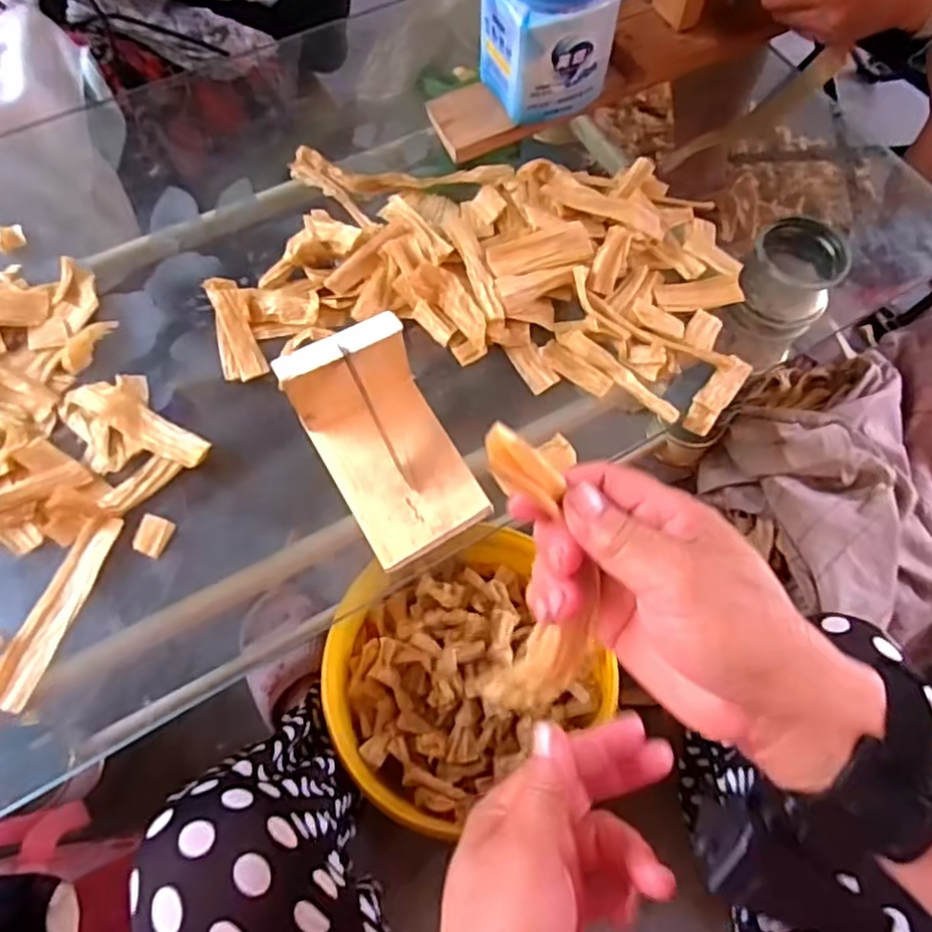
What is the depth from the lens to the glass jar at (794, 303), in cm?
58.4
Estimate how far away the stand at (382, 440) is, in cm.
41.1
